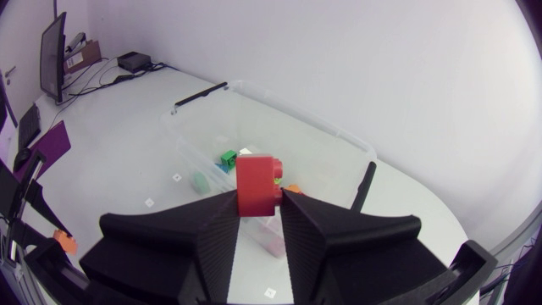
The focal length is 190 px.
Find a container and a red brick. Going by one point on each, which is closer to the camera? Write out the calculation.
Container: at (306, 119), depth ≈ 30.7 cm
Red brick: at (257, 184), depth ≈ 9.3 cm
Comparison: 9.3 < 30.7
Closer to the camera: red brick
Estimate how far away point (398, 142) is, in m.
0.462
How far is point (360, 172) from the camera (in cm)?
25.2
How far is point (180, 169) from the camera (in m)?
0.399
